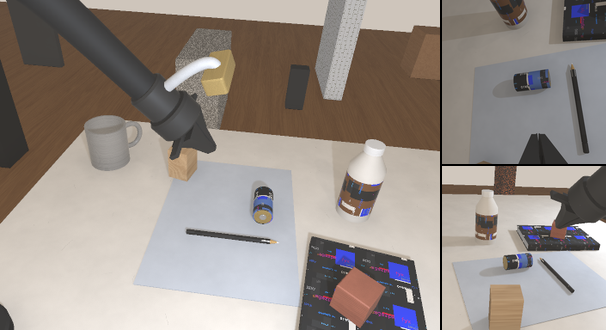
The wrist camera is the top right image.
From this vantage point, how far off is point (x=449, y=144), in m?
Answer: Roughly 0.287 meters.
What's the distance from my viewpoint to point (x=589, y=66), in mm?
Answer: Maybe 246 millimeters.
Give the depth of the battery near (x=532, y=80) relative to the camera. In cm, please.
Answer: It's 23.5 centimeters away.
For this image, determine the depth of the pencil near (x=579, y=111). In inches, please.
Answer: The depth is 8.8 inches.
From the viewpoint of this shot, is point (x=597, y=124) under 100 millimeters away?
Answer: No
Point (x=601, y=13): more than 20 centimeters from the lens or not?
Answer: Yes
